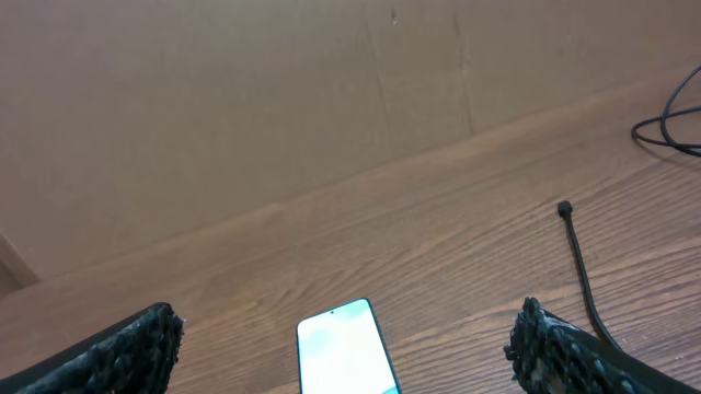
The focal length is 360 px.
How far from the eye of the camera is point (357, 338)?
0.310 metres

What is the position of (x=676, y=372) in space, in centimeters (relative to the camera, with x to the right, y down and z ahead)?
(20.6, 11.1, 22.4)

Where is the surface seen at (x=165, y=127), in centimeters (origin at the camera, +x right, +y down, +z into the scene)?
(-29.4, -11.1, 56.0)

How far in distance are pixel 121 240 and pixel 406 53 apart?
1.920 feet

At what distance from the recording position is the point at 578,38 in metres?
0.614

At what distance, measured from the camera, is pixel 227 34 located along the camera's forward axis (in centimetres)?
52.4

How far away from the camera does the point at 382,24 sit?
1.820ft

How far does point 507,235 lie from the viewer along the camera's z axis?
38.0 cm

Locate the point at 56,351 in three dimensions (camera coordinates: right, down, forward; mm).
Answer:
(-364, 190, 434)

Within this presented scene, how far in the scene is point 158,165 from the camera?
581 mm

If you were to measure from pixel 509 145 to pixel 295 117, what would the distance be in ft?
1.147

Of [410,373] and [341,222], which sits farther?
[341,222]

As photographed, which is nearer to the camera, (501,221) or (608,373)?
(608,373)

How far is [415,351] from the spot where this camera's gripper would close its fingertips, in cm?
22.3

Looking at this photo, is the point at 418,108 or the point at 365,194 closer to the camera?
the point at 365,194

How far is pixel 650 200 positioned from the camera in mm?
364

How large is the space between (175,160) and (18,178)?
0.239m

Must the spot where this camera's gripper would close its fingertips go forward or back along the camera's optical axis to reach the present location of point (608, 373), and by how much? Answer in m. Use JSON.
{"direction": "back", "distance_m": 0.030}

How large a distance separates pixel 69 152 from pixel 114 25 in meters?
0.210

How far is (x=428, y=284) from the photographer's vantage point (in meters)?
0.352

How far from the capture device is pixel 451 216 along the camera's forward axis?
44.3 cm

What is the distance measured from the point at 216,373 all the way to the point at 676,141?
59.4 cm

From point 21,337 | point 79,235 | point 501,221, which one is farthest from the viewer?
point 79,235

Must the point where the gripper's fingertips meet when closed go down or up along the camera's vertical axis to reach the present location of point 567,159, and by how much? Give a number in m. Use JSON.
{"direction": "up", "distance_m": 0.086}

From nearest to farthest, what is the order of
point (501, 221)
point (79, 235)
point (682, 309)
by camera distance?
point (682, 309), point (501, 221), point (79, 235)

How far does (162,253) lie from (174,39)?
335 mm

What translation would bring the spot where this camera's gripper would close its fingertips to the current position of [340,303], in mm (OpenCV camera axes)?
(-11, 75, 270)
